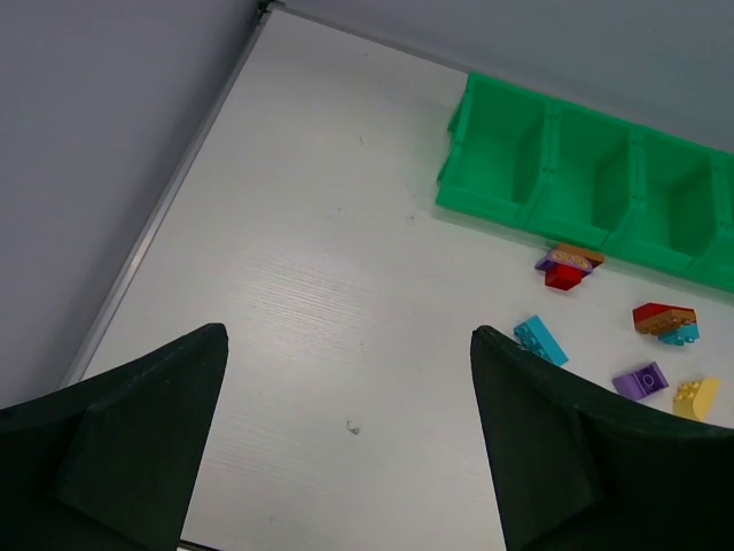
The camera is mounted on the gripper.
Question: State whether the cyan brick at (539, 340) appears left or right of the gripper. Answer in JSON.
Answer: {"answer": "right"}

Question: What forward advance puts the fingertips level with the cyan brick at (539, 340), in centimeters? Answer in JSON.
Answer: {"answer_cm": 19.4}

